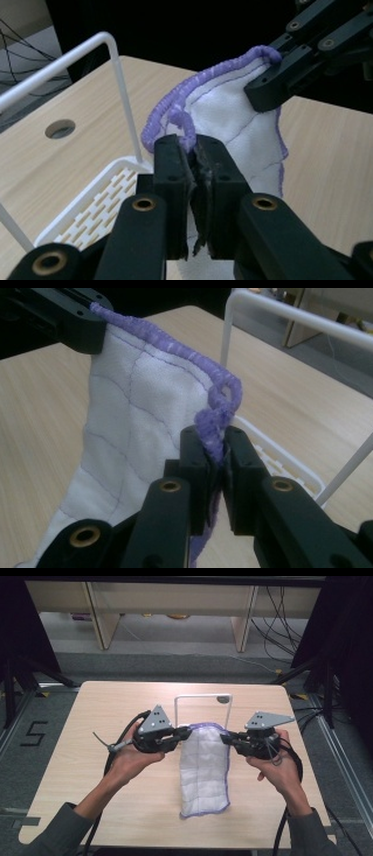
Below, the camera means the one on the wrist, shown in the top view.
Find the distance between the cloth @ (227, 123) and the camera. Report lengths in metres. Leave out the unit.

0.159

Work out how far the point at (217, 210) is from the camera's viewpoint. Report lengths in metres. Leave out the unit.

0.075

Tell me the distance between the cloth @ (227, 123) and the point at (294, 61). Report lengths in metres. Leave out the unit.

0.050

How far from the camera would you say the point at (285, 37) is, in metres? Leave out the unit.

0.177

Tell me: the point at (320, 131) or the point at (355, 241), which is nearer the camera?

point at (355, 241)

is the camera less than 0.3 m away from the point at (355, 24)

Yes.

